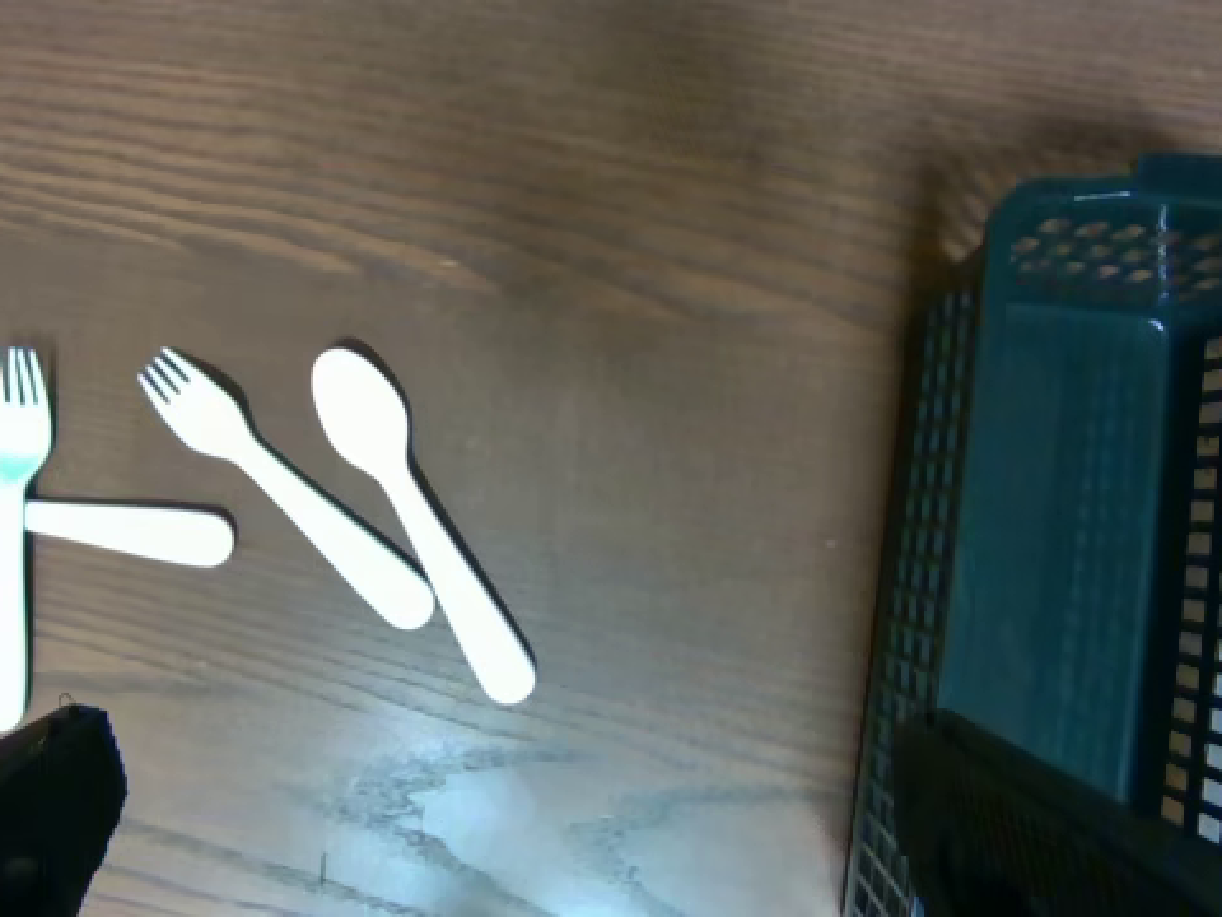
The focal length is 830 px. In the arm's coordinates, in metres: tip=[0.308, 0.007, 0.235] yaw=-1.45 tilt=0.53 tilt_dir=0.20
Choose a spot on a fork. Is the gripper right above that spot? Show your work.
Fork: at (199, 408)
Going straight down, the gripper lands at: (514, 584)
Offset right in the image ≈ -0.132 m
Offset up in the image ≈ 0.071 m
Image right, in the arm's axes = (cos(yaw), sin(yaw)) = (cos(-1.45), sin(-1.45)) = (0.121, -0.993)
Image up, in the arm's axes = (-sin(yaw), cos(yaw)) = (0.993, 0.121)
Move = offset right × image right + offset up × image up = -0.132 × (0.121, -0.993) + 0.071 × (0.993, 0.121) = (0.055, 0.140) m
Target = tip + move = (0.308, 0.007) + (0.055, 0.140) = (0.363, 0.147) m
Length of the move = √(0.055² + 0.140²) = 0.150 m
Lined up (within 0.02 m)? 0.150 ≥ 0.02, so no
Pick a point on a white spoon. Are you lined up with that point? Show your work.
White spoon: at (360, 403)
Going straight down, the gripper lands at: (514, 584)
Offset right in the image ≈ -0.065 m
Offset up in the image ≈ 0.073 m
Image right, in the arm's axes = (cos(yaw), sin(yaw)) = (cos(-1.45), sin(-1.45)) = (0.121, -0.993)
Image up, in the arm's axes = (-sin(yaw), cos(yaw)) = (0.993, 0.121)
Move = offset right × image right + offset up × image up = -0.065 × (0.121, -0.993) + 0.073 × (0.993, 0.121) = (0.065, 0.073) m
Target = tip + move = (0.308, 0.007) + (0.065, 0.073) = (0.373, 0.080) m
Length of the move = √(0.065² + 0.073²) = 0.098 m
Lined up (within 0.02 m)? 0.098 ≥ 0.02, so no
